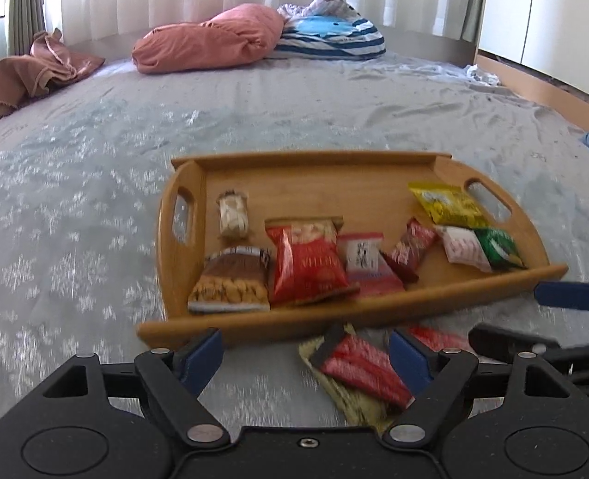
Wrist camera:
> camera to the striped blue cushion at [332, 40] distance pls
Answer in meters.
Around 1.16 m.
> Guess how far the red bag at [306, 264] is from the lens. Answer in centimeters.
Somewhere near 23 cm.
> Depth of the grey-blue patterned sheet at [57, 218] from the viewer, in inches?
It's 12 in away.
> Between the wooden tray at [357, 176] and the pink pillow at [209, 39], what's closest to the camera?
That's the wooden tray.
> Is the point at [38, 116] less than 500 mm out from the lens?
no
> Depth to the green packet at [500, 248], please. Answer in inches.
The depth is 11 in.
